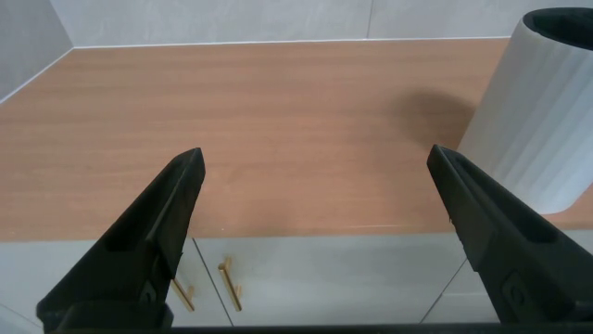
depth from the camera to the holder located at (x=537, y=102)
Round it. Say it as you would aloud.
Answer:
thirty-one centimetres
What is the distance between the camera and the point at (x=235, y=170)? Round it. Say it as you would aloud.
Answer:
forty-four centimetres
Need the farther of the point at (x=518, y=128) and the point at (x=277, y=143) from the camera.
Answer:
the point at (x=277, y=143)
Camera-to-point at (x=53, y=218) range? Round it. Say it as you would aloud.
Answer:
thirty-seven centimetres
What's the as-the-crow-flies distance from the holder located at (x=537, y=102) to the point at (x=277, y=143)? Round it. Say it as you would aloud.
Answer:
thirty-three centimetres
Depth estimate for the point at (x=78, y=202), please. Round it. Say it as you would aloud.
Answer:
thirty-nine centimetres
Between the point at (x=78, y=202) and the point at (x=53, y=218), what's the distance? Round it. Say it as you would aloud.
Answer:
three centimetres
